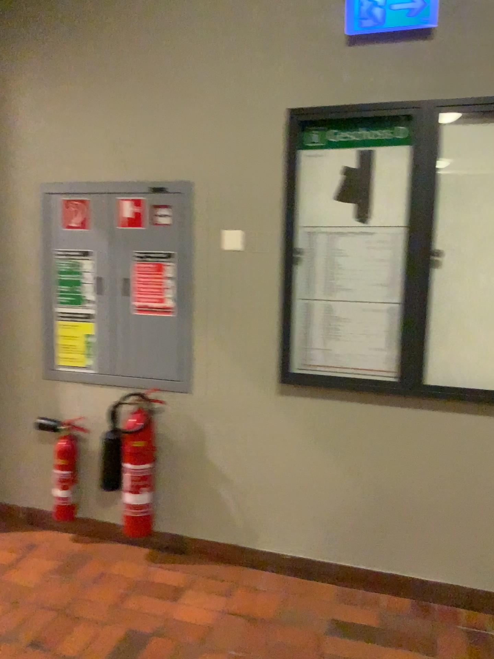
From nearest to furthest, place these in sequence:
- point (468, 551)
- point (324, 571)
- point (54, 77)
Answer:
point (468, 551) < point (324, 571) < point (54, 77)

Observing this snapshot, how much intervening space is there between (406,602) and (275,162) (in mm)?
1897

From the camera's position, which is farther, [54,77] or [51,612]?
[54,77]

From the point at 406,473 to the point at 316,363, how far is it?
1.92ft

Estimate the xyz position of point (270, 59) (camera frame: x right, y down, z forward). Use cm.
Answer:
(10, -109, 228)

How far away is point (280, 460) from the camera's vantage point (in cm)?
243

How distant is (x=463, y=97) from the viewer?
2070mm

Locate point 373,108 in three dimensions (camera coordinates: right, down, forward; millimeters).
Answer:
(495, -833, 2133)

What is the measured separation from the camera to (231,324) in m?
2.43

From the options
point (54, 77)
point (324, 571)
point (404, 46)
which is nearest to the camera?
point (404, 46)

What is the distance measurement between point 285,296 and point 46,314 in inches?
47.0

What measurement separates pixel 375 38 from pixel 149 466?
207 cm

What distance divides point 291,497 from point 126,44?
2157mm

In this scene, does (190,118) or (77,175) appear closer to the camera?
(190,118)

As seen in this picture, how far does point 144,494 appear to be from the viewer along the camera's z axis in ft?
8.52

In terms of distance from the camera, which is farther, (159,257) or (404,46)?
(159,257)

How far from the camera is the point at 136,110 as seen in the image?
2465mm

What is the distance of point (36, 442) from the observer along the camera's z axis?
280 cm

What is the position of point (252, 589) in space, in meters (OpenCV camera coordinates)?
(0.03, 1.13, 2.33)

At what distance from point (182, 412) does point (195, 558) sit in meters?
0.68

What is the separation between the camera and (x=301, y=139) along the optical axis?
2.23 meters

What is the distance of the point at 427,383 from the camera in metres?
2.18

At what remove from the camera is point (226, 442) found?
250cm
